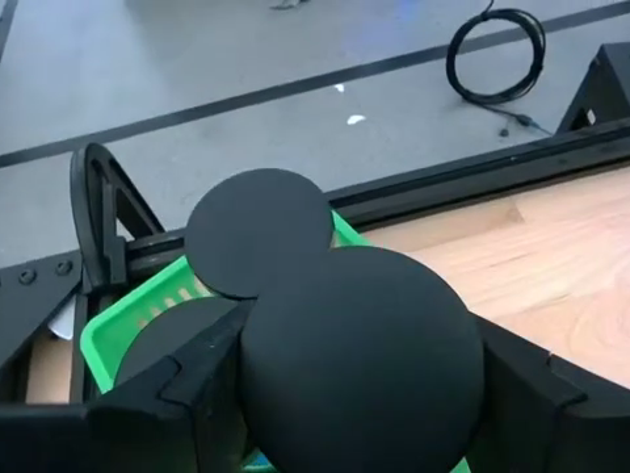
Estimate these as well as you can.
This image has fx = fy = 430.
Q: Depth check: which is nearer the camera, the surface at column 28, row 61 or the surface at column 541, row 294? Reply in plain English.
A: Between the surface at column 28, row 61 and the surface at column 541, row 294, the one that comes first in depth is the surface at column 541, row 294.
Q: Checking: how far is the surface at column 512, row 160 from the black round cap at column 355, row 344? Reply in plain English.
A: Measured point to point, the surface at column 512, row 160 and the black round cap at column 355, row 344 are 0.197 m apart.
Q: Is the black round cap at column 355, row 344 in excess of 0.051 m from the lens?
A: yes
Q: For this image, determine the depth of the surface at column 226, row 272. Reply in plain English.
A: By my estimate, the surface at column 226, row 272 is 0.119 m from the camera.
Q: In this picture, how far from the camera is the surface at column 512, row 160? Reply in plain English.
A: The distance between the lens and the surface at column 512, row 160 is 0.235 m.
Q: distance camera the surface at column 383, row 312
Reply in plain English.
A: The distance between the lens and the surface at column 383, row 312 is 0.080 m.
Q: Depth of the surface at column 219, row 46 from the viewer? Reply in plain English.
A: By my estimate, the surface at column 219, row 46 is 1.690 m from the camera.
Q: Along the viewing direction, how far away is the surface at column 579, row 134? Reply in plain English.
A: The surface at column 579, row 134 has a depth from the camera of 0.238 m.
